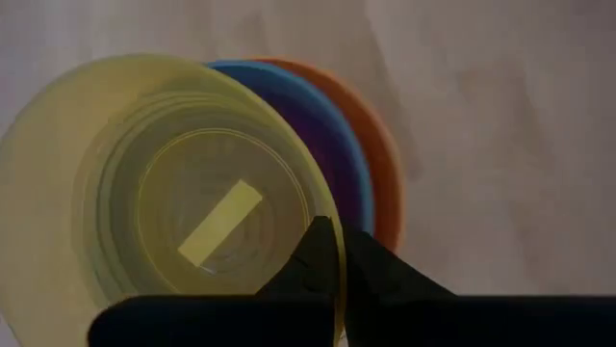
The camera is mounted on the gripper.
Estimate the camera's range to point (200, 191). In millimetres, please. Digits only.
143

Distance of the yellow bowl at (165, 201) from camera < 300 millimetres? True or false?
True

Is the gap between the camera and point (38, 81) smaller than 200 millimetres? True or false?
False

